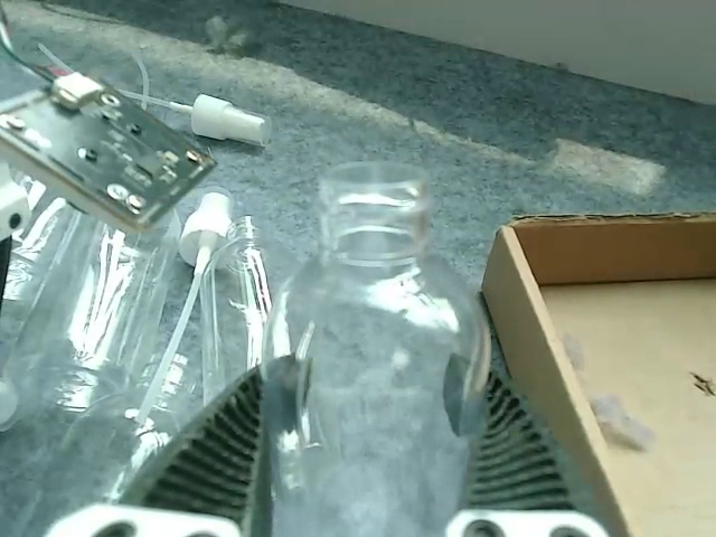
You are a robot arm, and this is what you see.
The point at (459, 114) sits 33.6 cm from the camera.
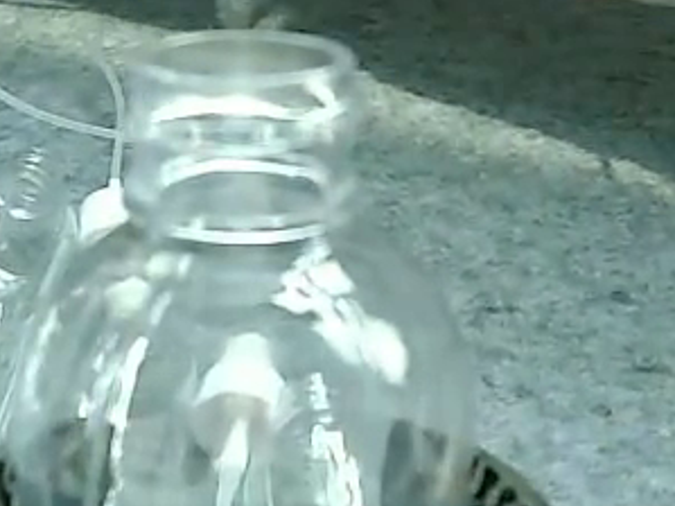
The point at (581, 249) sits 31.1 cm from the camera.
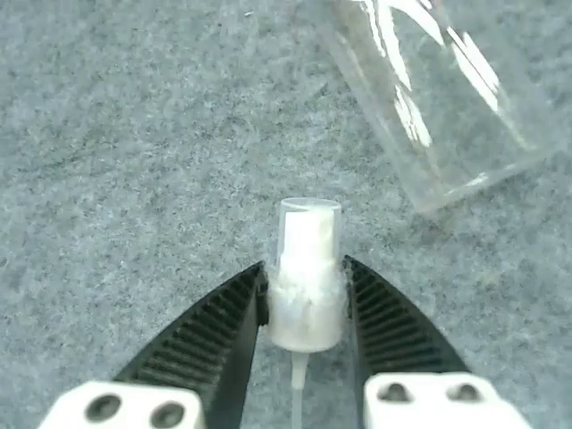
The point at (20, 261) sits 17.6 cm from the camera.
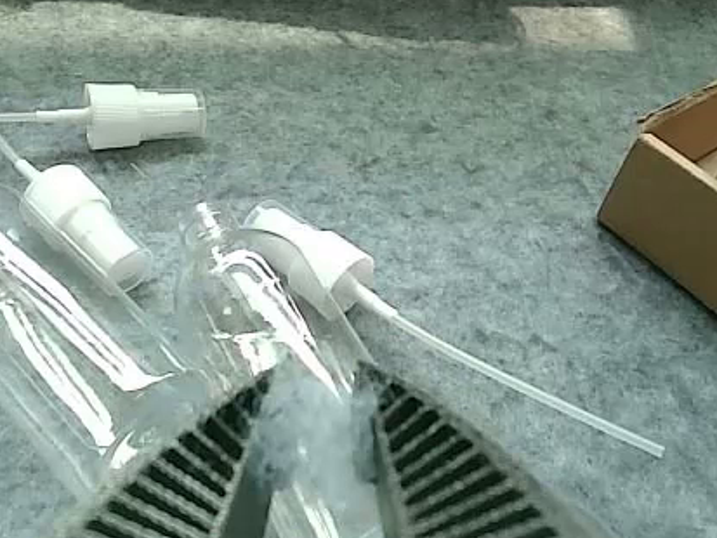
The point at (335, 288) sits 23.2 cm from the camera.
